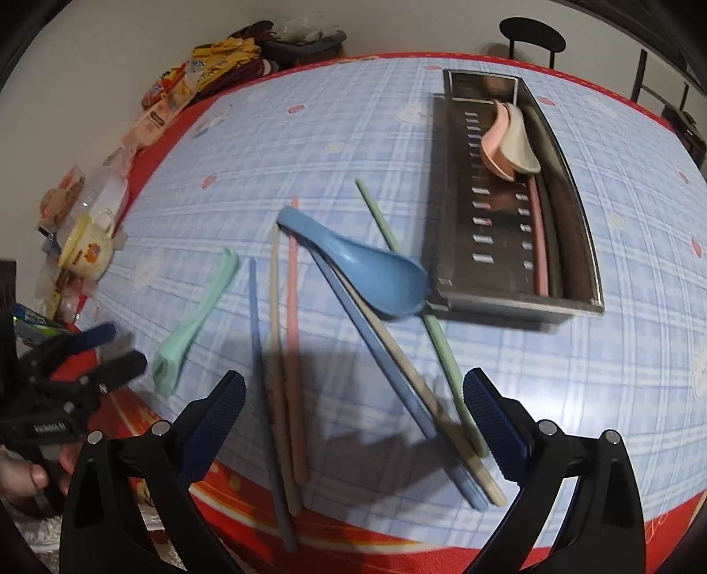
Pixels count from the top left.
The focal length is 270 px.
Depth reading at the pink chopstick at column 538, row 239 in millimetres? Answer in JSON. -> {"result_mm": 157}
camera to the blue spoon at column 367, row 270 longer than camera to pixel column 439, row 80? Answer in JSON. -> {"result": false}
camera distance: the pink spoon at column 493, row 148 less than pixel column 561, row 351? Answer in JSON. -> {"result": false}
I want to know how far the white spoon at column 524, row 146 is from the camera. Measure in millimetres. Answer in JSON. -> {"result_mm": 180}
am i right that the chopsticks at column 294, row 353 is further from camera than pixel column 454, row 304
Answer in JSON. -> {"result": true}
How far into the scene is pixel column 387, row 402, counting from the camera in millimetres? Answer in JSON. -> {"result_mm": 149}
